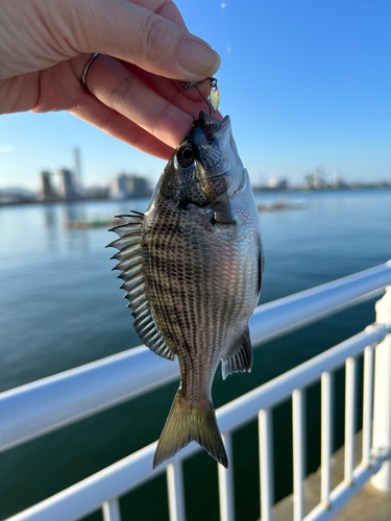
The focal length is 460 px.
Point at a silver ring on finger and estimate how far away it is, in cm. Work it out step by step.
Location: (87, 70)
Endpoints: (82, 85), (95, 52)
Apparent size = √((95 − 82)² + (85 − 52)²) = 35 px
Real size ≈ 2.0 cm
Distance = focal length × real size ÷ apparent size = 460 × 2.0 ÷ 35 = 26.3 cm
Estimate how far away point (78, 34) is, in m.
0.197
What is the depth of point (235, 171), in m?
0.176
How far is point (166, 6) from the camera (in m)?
0.236
